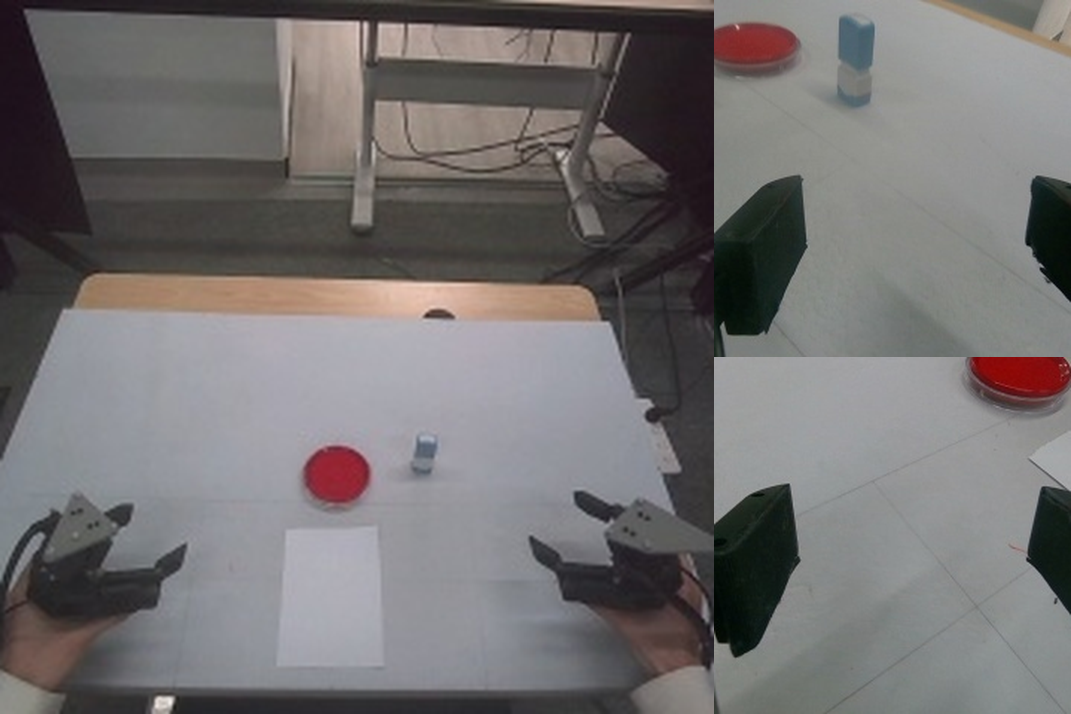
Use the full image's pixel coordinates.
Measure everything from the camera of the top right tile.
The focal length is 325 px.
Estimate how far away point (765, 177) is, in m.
0.187
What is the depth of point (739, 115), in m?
0.225
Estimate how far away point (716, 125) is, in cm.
21.4
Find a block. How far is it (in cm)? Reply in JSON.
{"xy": [854, 60], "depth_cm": 22.2}
